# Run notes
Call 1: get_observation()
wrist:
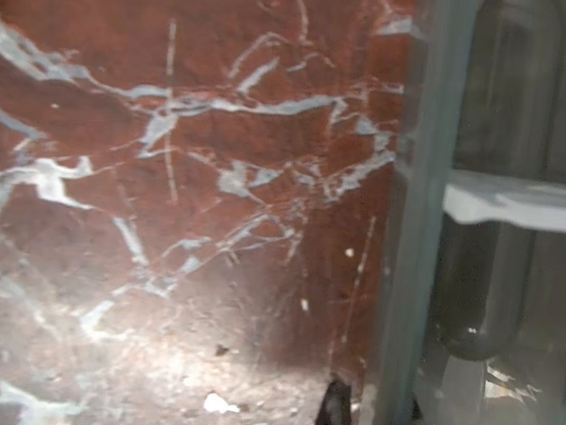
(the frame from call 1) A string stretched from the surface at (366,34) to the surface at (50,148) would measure 86 millimeters.
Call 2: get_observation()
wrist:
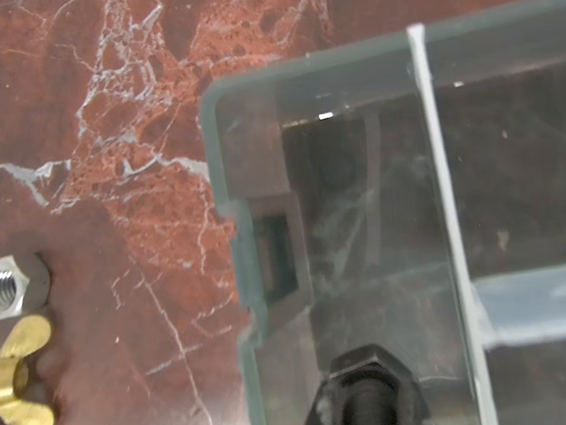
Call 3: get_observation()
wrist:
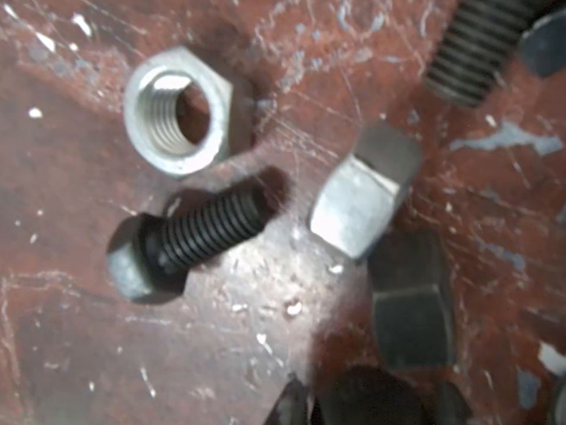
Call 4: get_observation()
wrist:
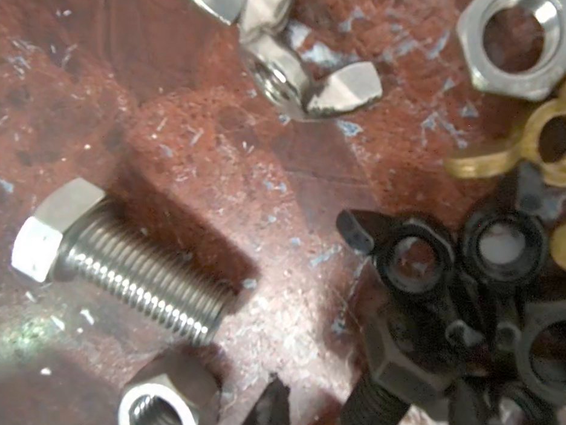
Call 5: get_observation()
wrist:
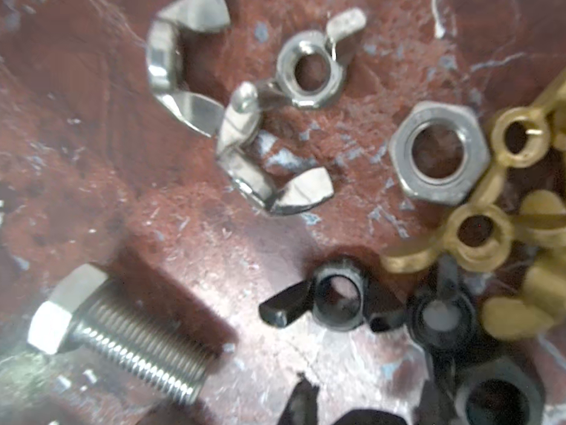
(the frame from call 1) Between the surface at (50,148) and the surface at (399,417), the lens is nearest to the surface at (399,417).
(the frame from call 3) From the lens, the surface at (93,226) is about 119 millimeters away.
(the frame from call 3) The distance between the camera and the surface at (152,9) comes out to 98 millimeters.
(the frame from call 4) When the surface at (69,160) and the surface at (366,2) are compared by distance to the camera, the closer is the surface at (366,2).
